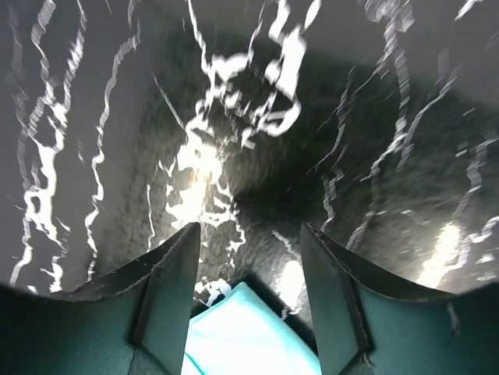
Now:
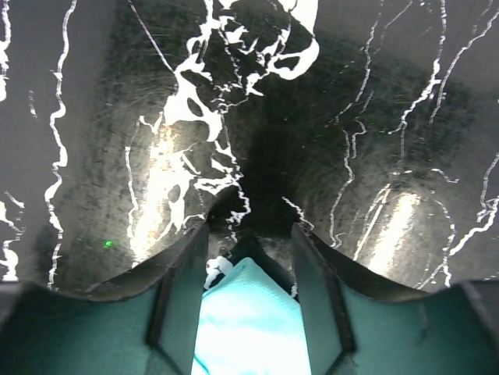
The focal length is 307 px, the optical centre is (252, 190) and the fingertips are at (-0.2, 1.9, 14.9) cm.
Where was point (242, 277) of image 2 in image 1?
[238, 298]
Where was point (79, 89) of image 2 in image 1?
[115, 141]
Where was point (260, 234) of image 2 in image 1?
[254, 263]
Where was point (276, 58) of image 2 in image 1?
[264, 119]
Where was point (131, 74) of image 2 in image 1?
[153, 130]
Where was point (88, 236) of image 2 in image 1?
[116, 256]
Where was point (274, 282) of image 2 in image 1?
[266, 305]
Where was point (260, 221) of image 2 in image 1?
[253, 251]
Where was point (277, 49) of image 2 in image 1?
[264, 112]
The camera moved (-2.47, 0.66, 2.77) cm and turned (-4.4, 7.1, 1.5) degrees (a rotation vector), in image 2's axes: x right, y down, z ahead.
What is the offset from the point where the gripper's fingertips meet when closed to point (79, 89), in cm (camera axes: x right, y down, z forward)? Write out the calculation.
Match in image 1: (115, 141)
Lens distortion: small
Corrected for the turn = (115, 141) rotated by (4.4, -7.1, -1.5) degrees = (62, 117)
Parallax in y = 117 - 89 = 28 px
Pixels from centre = 117 - 190 = -73 px
Depth = (focal length × move down - pixels from centre × move ahead) / parallax = (307 × 0.66 - (-73) × 2.77) / 28 = (202.62 - (-202.21)) / 28 = 404.83 / 28 = 14.5 cm
Right of the camera ≈ -8.3 cm
Down from the camera ≈ -4.9 cm
Offset = (right, down, depth) - fingertips = (-8.3, -4.9, 14.5) - (-0.2, 1.9, 14.9) = (-8.1, -6.8, -0.4) cm
Would closing now pinch that exact spot? no
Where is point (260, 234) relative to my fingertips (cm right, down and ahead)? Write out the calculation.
Match in image 1: (254, 263)
Lens distortion: small
Corrected for the turn = (254, 263) rotated by (4.4, -7.1, -1.5) degrees = (218, 239)
Parallax in x = 218 - 260 = -42 px
Pixels from centre = 218 - 252 = -34 px
Depth = (focal length × move right - pixels from centre × move ahead) / parallax = (307 × (-2.47) - (-34) × 2.77) / (-42) = (-758.29 - (-94.18)) / (-42) = -664.11 / (-42) = 15.8 cm
Right of the camera = (x - centre x) × depth / focal length = (260 - 252) × 15.8 / 307 = 0.4 cm
Down from the camera = (y - centre y) × depth / focal length = (234 - 190) × 15.8 / 307 = 2.3 cm
Offset = (right, down, depth) - fingertips = (0.4, 2.3, 15.8) - (-0.2, 1.9, 14.9) = (0.6, 0.4, 0.9) cm
Would closing now pinch that exact spot? yes
